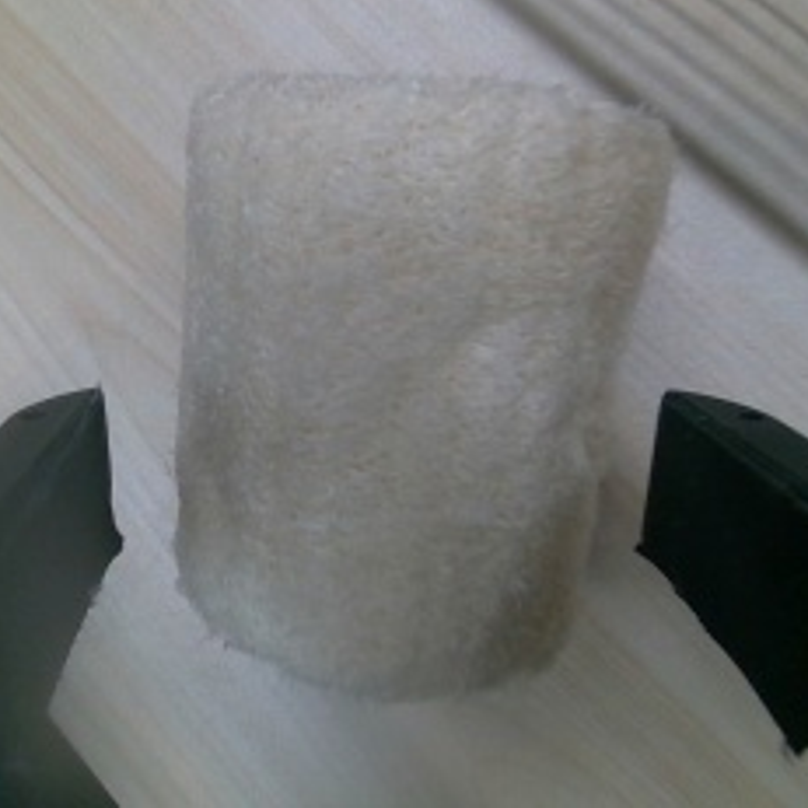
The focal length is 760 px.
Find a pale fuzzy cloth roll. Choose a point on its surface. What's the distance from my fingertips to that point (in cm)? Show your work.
Where the fingertips would meet: pixel (370, 431), depth: about 11.2 cm
Pale fuzzy cloth roll: pixel (428, 211), depth: about 8.3 cm
Ahead = object depth - fingertip depth = 8.3 - 11.2 = -2.9 cm
Right of the fingertips: about 0.4 cm
Down from the fingertips: about -2.6 cm
Distance = sqrt(ahead^2 + right^2 + down^2) = sqrt((-2.9)^2 + 0.4^2 + (-2.6)^2) = 3.9 cm
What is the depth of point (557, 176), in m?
0.082
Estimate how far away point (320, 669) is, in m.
0.095
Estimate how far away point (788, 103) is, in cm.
12.8
